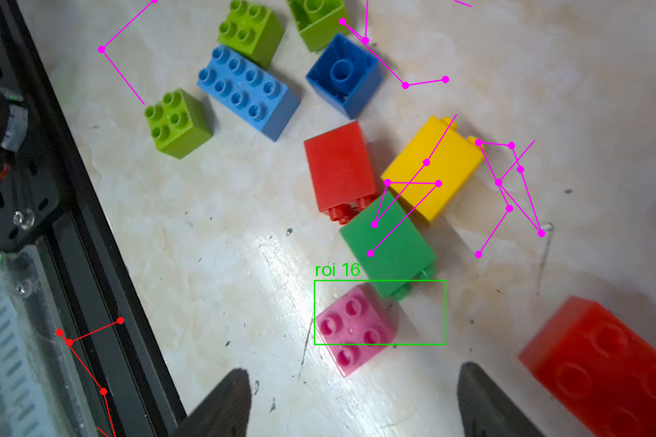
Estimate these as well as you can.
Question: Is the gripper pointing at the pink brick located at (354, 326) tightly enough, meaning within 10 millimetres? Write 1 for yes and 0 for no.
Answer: 0

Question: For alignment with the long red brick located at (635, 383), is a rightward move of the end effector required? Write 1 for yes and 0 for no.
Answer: 1

